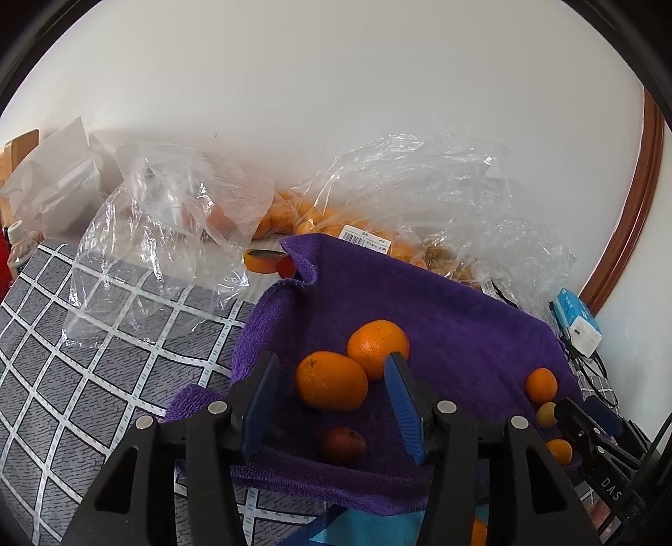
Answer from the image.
**Which direction, left or right, would you tug the purple towel at pixel 477,349 to get it nearer the middle of the image?**
left

**Splitting the image down the middle, would the left piece hold more or less of the purple towel at pixel 477,349 than the right piece?**
less

